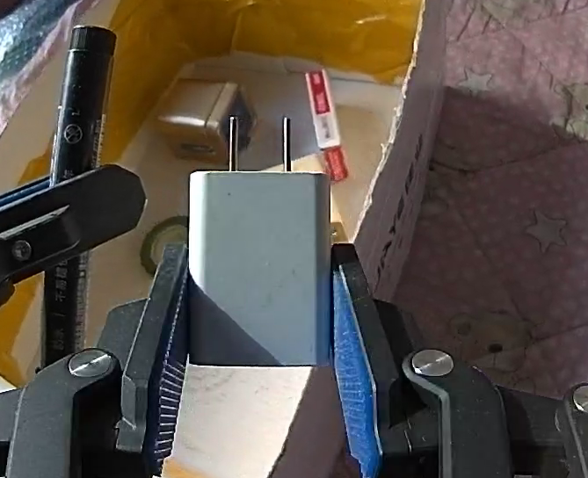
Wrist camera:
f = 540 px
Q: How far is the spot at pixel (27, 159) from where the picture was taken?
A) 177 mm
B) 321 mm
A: B
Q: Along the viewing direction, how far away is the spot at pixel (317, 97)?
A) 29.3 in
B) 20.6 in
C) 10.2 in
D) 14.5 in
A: D
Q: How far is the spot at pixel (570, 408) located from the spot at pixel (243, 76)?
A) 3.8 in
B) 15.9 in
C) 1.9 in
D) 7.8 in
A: B
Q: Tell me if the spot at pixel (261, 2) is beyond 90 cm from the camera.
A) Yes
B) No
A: B
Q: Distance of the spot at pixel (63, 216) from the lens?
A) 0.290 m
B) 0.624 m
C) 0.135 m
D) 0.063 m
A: C
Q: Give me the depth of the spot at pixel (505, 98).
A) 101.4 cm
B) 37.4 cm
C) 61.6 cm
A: B
